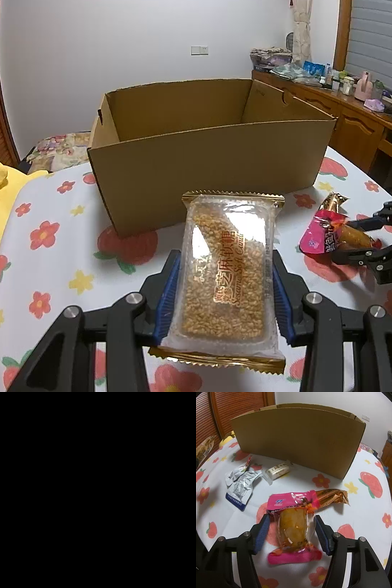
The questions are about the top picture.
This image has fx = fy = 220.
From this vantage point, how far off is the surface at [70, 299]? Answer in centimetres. About 19.0 cm
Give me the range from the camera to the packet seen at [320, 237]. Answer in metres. About 0.228 m
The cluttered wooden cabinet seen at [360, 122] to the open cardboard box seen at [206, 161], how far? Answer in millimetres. About 1355 mm
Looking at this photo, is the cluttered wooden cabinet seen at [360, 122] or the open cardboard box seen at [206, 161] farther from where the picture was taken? The cluttered wooden cabinet
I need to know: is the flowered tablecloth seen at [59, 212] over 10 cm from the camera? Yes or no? Yes
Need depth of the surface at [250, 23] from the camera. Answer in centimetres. About 167.6 cm
